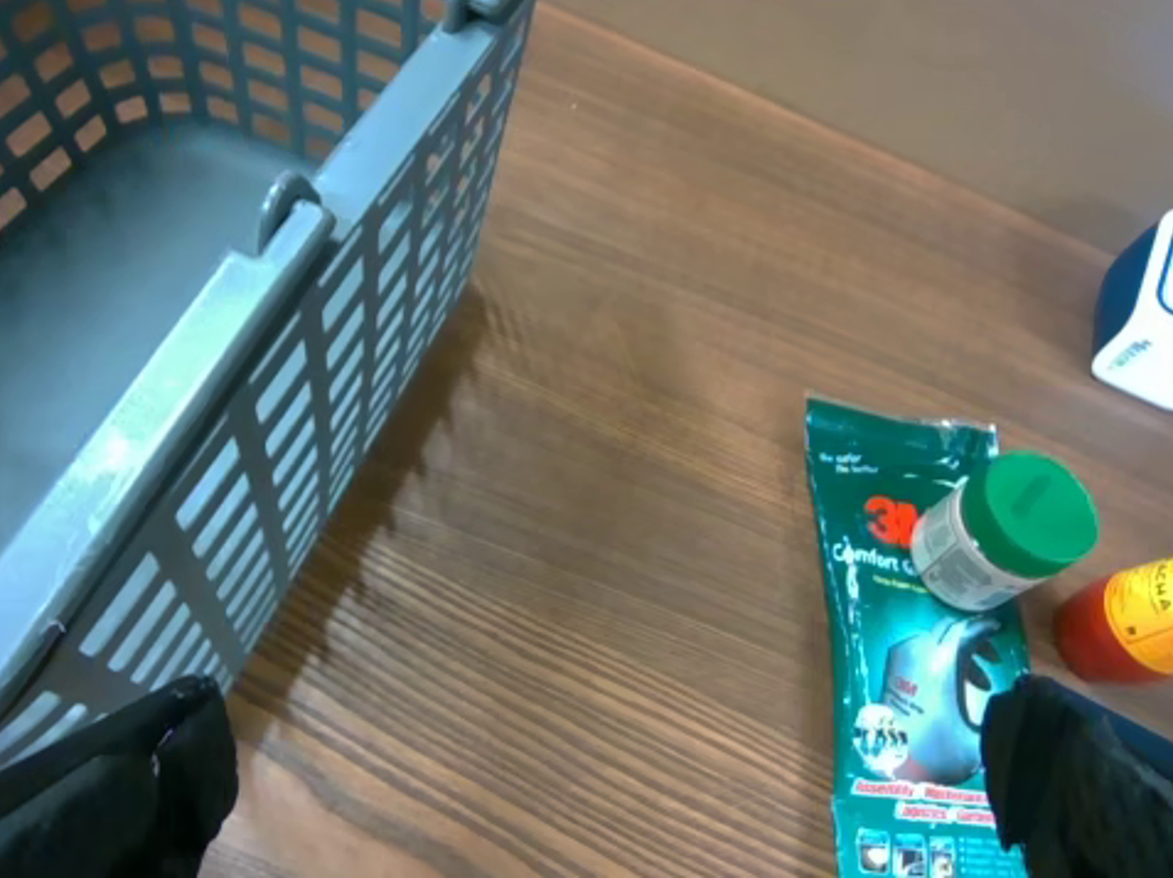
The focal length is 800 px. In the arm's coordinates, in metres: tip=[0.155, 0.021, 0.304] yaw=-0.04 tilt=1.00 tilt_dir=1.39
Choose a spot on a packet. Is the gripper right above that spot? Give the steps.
Packet: pixel (925, 655)
Going straight down, the gripper lands at: (466, 850)
Error right in the picture: about 0.245 m
Error up in the picture: about 0.102 m
Picture right, in the arm's axes = (cos(yaw), sin(yaw)) = (cos(-0.04), sin(-0.04)) = (0.999, -0.040)
Picture up, in the arm's axes = (-sin(yaw), cos(yaw)) = (0.040, 0.999)
Move = error right * picture right + error up * picture up = 0.245 * (0.999, -0.040) + 0.102 * (0.040, 0.999) = (0.249, 0.092) m
New position = tip + move = (0.155, 0.021) + (0.249, 0.092) = (0.404, 0.113) m
Length of the move = sqrt(0.249^2 + 0.092^2) = 0.265 m
Lined up (within 0.02 m)? 0.265 >= 0.02, so no
